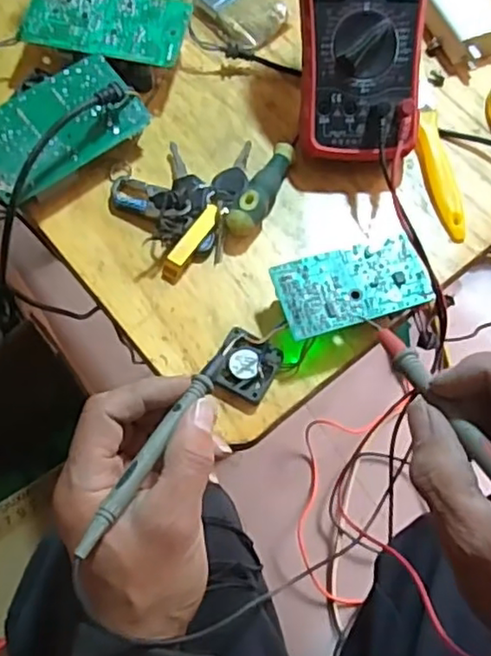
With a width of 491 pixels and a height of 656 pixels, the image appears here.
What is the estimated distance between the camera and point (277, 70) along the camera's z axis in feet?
1.735

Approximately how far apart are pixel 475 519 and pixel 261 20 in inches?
17.25

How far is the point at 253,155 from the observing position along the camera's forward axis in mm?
495

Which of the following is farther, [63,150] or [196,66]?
[196,66]

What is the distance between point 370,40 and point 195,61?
15.7 cm

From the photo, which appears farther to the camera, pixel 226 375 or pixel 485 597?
pixel 226 375

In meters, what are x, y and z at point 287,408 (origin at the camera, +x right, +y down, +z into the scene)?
(0.028, 0.053, 0.419)

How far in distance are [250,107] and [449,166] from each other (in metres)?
0.163

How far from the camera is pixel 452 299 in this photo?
1.021 metres

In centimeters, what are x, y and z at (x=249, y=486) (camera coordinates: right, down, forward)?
(0.7, 23.2, 92.9)

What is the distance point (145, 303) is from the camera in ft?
1.462

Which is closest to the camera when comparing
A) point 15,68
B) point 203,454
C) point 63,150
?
point 203,454

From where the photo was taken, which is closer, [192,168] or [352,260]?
[352,260]

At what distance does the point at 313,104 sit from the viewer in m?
0.457

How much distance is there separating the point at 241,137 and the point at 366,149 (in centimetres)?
10.1

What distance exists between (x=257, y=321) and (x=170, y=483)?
0.163 m

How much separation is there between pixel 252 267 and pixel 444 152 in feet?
0.585

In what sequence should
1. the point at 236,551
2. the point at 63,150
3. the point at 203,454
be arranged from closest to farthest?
1. the point at 203,454
2. the point at 236,551
3. the point at 63,150

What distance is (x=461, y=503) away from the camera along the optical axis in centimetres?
25.8

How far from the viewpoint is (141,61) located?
0.486 metres

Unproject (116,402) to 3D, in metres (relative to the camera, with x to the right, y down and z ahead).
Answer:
(-0.065, 0.037, 0.322)

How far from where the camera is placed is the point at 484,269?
1.066 metres

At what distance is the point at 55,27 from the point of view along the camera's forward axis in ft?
1.622
